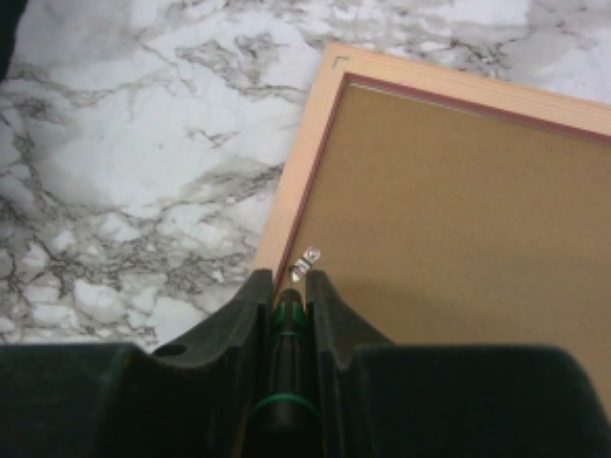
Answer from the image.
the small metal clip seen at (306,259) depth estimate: 8 inches.
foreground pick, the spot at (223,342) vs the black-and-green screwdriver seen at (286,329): The spot at (223,342).
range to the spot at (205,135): 9 inches.
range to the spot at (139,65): 10 inches.
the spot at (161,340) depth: 9 inches.
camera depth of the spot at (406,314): 8 inches.
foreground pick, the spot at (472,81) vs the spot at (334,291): The spot at (334,291).
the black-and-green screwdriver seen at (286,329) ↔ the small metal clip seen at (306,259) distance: 4 inches.
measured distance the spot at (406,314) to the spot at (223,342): 6 inches.
